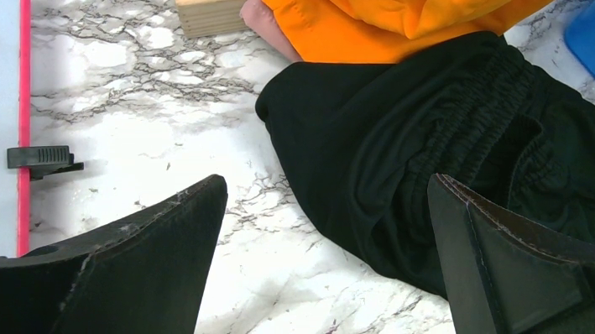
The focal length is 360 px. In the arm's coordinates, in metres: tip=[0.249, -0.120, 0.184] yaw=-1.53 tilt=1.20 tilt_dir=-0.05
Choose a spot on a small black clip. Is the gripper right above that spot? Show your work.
Small black clip: at (48, 161)
Going straight down, the gripper lands at: (287, 220)
Error right in the picture ≈ -0.162 m
Error up in the picture ≈ 0.030 m
Picture right, in the arm's axes = (cos(yaw), sin(yaw)) = (cos(-1.53), sin(-1.53)) = (0.041, -0.999)
Picture up, in the arm's axes = (-sin(yaw), cos(yaw)) = (0.999, 0.041)
Move = error right × picture right + error up × picture up = -0.162 × (0.041, -0.999) + 0.030 × (0.999, 0.041) = (0.023, 0.163) m
Target = tip + move = (0.249, -0.120) + (0.023, 0.163) = (0.272, 0.043) m
Distance to move = √(0.023² + 0.163²) = 0.165 m
Lined up (within 0.02 m)? 0.165 ≥ 0.02, so no
